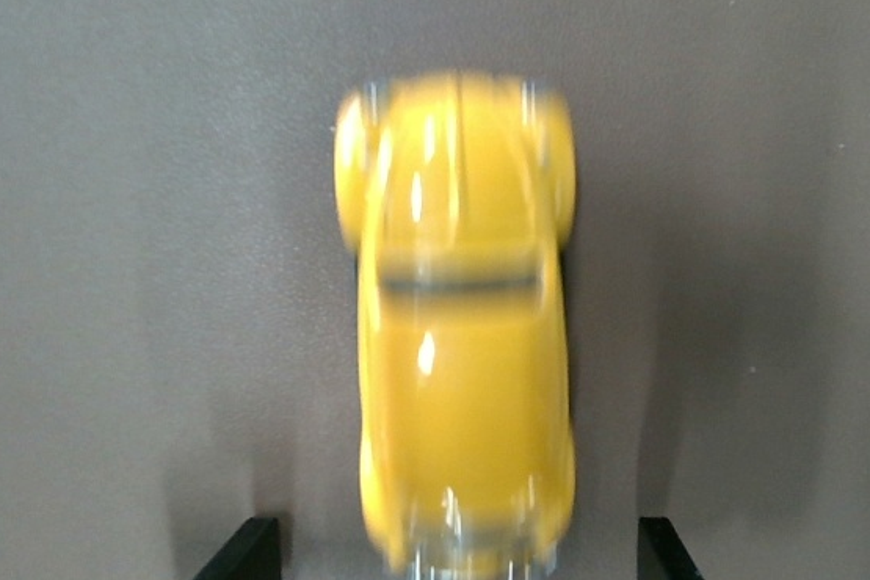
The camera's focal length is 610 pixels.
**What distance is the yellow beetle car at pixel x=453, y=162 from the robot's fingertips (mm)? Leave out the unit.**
103

